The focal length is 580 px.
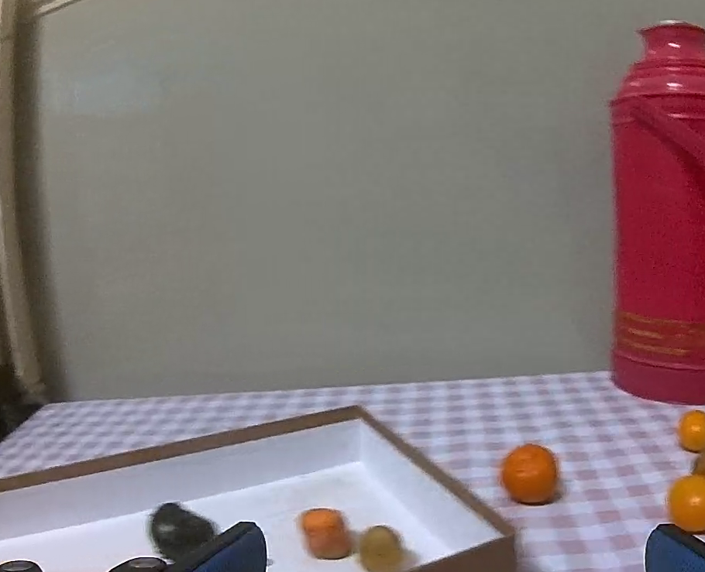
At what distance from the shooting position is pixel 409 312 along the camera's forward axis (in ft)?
2.118

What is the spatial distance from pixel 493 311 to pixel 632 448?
26.1cm

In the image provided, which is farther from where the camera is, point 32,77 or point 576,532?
point 32,77

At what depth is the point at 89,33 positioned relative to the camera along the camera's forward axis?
66.6 centimetres

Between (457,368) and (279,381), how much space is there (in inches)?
8.28

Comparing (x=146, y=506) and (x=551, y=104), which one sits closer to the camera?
(x=146, y=506)

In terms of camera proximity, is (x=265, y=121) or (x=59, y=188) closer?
(x=265, y=121)

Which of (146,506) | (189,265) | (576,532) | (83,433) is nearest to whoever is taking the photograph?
(576,532)

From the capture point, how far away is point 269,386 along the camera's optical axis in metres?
0.682

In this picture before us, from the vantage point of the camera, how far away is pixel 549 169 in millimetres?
602

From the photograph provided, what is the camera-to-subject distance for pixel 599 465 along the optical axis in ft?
1.233

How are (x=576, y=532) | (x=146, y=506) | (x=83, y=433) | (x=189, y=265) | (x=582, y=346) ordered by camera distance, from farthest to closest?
(x=189, y=265) > (x=582, y=346) > (x=83, y=433) > (x=146, y=506) > (x=576, y=532)

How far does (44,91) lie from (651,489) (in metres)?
0.828

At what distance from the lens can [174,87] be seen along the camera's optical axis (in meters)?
0.657

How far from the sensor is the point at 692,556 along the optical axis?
0.094 meters

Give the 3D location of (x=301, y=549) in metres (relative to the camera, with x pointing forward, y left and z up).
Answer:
(0.316, 0.034, -0.152)

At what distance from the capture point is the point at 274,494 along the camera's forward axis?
389mm

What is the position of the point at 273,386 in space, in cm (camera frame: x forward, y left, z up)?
(68.1, 9.6, -11.7)

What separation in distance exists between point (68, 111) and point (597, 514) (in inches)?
29.55

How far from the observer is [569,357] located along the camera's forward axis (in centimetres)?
62.3

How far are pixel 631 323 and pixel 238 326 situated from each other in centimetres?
43.6

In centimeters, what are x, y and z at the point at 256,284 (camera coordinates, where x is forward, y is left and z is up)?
(66.9, 11.1, 0.4)

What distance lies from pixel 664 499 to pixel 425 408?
0.850 feet
